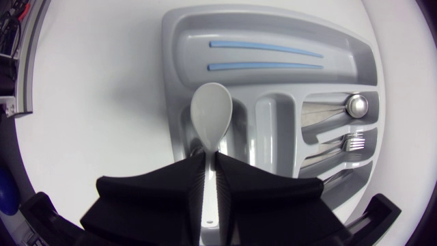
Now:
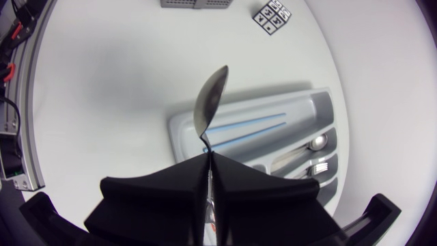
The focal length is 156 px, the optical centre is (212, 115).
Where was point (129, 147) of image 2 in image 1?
[115, 57]
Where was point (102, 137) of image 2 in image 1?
[91, 48]
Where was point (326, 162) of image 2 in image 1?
[363, 137]
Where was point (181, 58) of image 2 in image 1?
out of view
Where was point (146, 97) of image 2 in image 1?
[148, 5]
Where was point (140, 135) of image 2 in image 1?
[131, 43]
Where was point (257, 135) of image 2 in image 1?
[285, 68]
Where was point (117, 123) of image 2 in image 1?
[110, 32]
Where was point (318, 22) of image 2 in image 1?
out of view
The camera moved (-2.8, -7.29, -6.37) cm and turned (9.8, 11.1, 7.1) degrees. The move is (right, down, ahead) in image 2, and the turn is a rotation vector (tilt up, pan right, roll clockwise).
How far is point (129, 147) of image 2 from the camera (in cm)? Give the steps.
In image 1: (115, 57)
Lens distortion: too large to triangulate
Depth ≈ 19.3 cm
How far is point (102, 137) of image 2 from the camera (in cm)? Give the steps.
In image 1: (91, 48)
Lens distortion: too large to triangulate
Depth ≈ 18.0 cm
